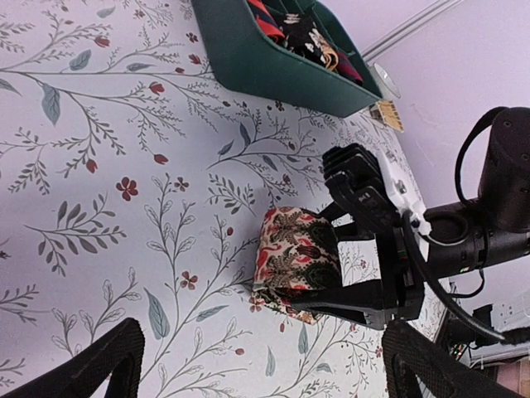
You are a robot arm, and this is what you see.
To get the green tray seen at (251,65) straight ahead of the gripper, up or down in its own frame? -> up
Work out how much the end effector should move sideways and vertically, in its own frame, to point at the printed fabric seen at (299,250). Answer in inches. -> right 1.0 inches / down 1.5 inches
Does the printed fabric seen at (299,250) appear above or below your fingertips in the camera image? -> above
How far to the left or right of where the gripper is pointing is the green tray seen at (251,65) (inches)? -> left 0.5 inches
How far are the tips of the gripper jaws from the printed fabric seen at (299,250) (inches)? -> 4.6 inches
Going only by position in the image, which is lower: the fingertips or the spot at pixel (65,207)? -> the fingertips
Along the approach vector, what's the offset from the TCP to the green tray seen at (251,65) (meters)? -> 0.231 meters
